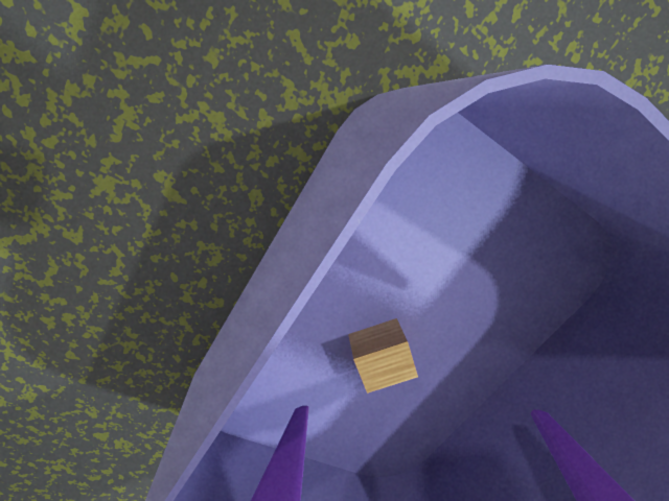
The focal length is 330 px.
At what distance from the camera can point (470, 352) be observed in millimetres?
186

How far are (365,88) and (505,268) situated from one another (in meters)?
0.110

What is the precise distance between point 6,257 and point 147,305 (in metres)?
0.060

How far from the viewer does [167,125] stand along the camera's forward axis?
129 mm

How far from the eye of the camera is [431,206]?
14.7 centimetres

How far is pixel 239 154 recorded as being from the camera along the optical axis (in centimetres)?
13.6

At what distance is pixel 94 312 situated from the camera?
0.158m

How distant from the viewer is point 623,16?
0.128 metres

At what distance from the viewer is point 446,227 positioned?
6.00 inches

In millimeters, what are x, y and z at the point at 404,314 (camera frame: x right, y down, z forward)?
(36, 34, 170)

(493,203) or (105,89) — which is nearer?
(105,89)

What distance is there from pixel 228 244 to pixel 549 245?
0.511 ft

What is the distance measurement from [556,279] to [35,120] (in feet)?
0.796

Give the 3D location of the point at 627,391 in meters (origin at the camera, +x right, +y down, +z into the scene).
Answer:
(0.130, 0.063, 0.145)

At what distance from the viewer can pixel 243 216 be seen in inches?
5.76

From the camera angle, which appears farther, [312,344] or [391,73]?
[312,344]

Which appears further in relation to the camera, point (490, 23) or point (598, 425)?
point (598, 425)
